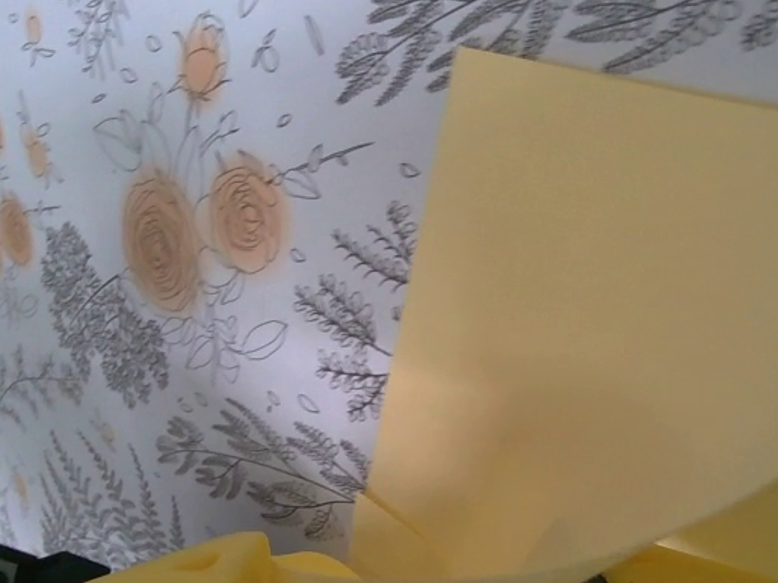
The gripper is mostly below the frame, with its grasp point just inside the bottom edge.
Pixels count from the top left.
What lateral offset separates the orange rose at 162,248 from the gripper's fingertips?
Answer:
Left by 7.2 centimeters.
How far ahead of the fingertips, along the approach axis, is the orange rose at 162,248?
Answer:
9.7 centimeters.
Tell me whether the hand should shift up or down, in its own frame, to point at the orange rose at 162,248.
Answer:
Up.
